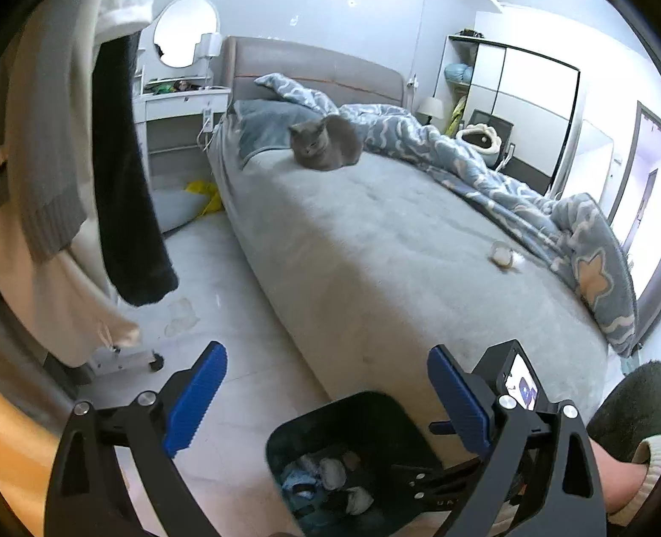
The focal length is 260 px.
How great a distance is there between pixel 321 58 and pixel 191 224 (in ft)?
4.661

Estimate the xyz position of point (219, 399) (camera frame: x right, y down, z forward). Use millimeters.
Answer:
(-278, 330, 555)

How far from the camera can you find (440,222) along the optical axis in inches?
21.81

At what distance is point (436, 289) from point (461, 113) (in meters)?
2.753

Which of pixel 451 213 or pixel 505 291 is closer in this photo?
pixel 505 291

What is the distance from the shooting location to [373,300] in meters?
0.389

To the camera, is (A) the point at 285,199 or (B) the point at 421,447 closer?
(B) the point at 421,447

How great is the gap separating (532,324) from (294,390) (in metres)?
0.564

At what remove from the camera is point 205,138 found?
1227 millimetres

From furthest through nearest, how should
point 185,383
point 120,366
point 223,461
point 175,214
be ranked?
point 175,214
point 120,366
point 223,461
point 185,383

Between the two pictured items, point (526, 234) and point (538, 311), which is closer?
point (538, 311)

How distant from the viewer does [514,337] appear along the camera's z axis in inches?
11.18

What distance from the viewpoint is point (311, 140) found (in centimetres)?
65.3

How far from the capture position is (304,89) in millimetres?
1186

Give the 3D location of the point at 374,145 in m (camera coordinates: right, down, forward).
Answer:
(0.199, -0.550, 1.069)

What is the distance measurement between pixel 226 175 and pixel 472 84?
2.507m

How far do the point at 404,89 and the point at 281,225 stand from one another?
6.820ft

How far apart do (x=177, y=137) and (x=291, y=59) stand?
2.929ft

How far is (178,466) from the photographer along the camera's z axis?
1.266 feet

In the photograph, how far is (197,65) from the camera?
1.101 metres

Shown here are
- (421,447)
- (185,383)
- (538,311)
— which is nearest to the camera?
(185,383)

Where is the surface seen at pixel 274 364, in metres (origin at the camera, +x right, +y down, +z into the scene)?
(-0.154, 0.264, 0.677)

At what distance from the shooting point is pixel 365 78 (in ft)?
5.349
